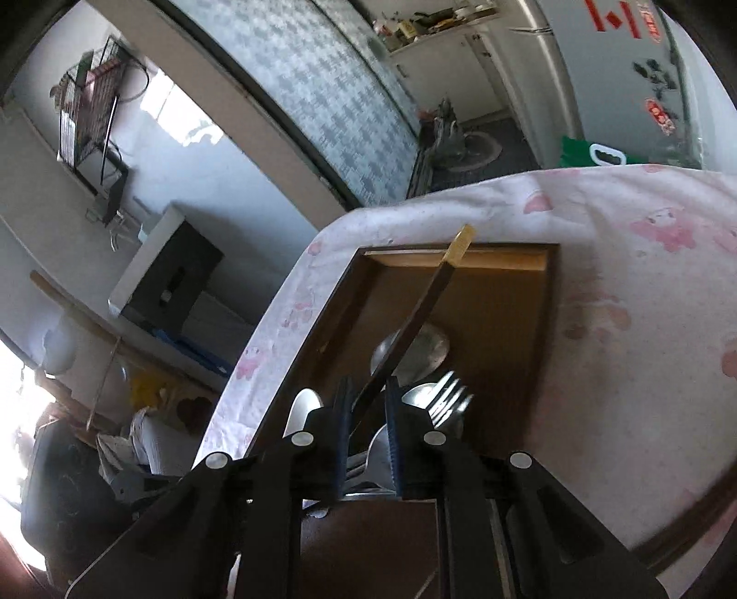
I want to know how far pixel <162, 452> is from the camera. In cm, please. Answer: 53.7 cm
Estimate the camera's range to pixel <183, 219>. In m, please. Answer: 0.708 m
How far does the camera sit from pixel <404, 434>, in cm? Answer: 8.5 cm
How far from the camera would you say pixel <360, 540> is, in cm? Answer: 12.8 cm
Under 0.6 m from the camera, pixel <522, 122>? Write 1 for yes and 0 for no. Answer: 0
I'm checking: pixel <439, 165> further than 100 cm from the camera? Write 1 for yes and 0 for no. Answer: 1
